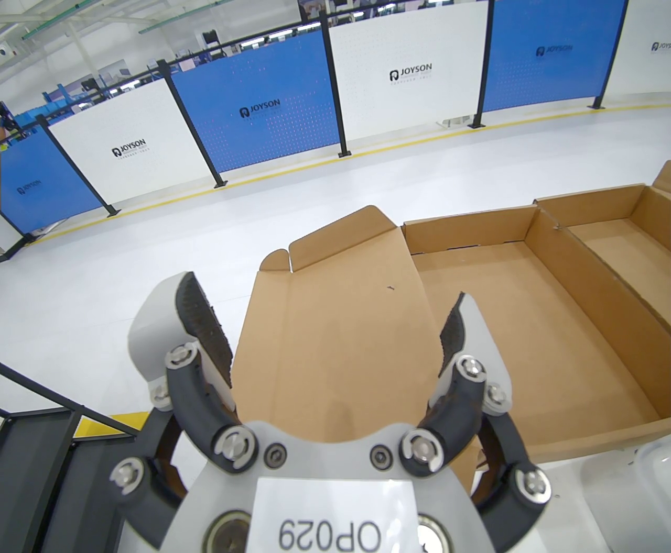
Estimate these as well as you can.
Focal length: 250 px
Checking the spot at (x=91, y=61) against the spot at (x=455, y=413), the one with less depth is the spot at (x=455, y=413).
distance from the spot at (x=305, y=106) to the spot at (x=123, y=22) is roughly 3.0 m
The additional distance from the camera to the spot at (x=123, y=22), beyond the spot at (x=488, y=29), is 0.8 m.
